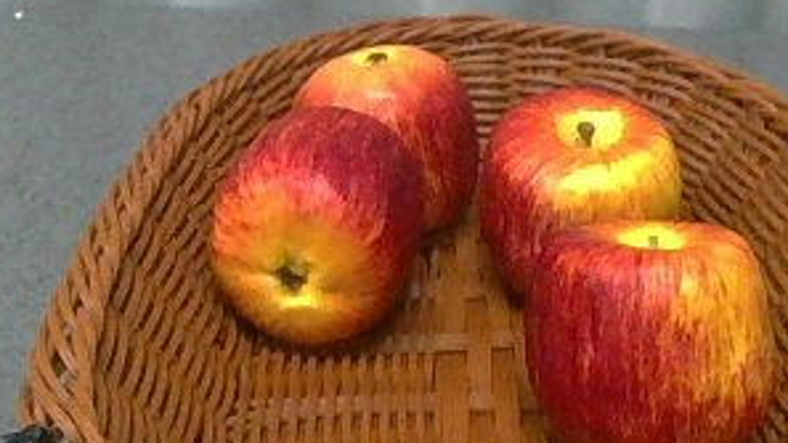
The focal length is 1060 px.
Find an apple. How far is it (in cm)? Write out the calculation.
Location: (651, 362)
Edge pixels: (526, 344), (773, 344)
Apparent span = 773 - 526 = 247 px
Real span ≈ 6.3 cm
Distance = focal length × real span / apparent span = 1060 × 6.3 / 247 = 27.0 cm
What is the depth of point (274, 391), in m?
0.32
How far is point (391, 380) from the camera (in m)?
0.33
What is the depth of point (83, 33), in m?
0.63
